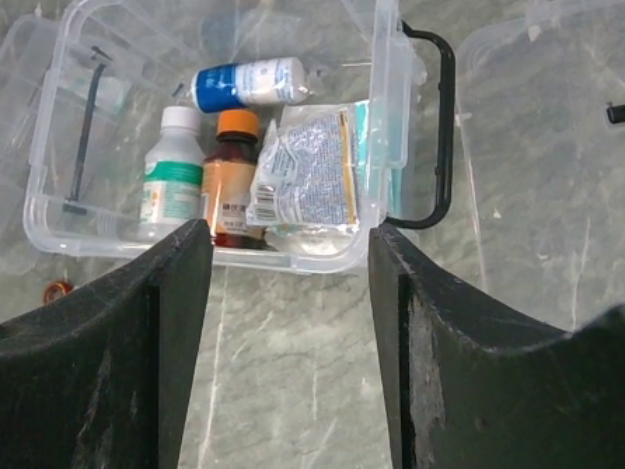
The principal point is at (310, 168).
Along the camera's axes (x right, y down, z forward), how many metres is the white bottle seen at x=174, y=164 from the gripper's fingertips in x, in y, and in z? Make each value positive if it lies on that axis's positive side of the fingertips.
(-0.092, -0.019, 0.237)
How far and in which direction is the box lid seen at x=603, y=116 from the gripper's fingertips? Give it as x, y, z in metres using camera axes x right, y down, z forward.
(0.181, -0.048, 0.183)
